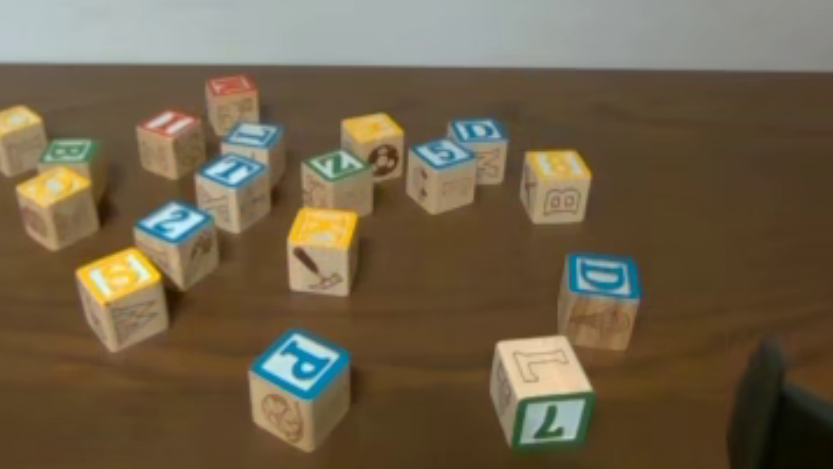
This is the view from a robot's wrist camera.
To pick up the blue-faced cube at column 297, row 374, how wide is it across?
1. 0.012 m 2. 0.022 m 3. 0.006 m 4. 0.041 m
4. 0.041 m
In this picture, how far from the camera is the blue-faced cube at column 297, row 374?
1. 0.288 m 2. 0.585 m
1. 0.288 m
